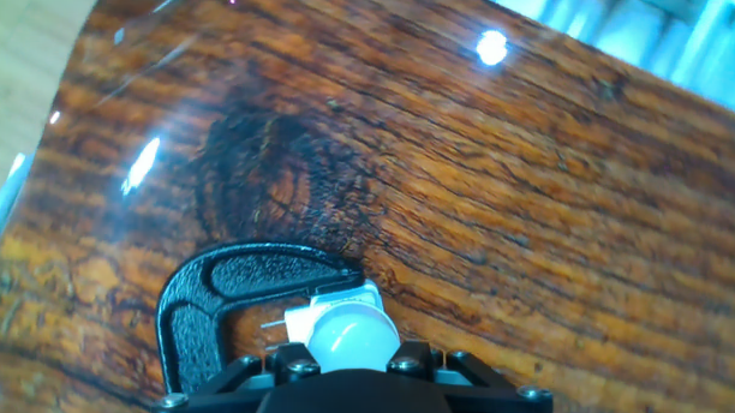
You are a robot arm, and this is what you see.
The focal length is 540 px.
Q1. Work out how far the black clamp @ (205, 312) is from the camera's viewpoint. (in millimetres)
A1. ~354 mm

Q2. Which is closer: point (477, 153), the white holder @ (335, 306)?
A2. the white holder @ (335, 306)

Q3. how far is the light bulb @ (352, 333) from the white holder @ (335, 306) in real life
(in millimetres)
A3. ~20 mm

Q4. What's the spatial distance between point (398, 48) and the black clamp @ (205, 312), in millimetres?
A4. ~216 mm

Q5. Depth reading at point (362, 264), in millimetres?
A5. ~371 mm

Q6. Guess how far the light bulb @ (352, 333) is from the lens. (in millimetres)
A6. ~273 mm

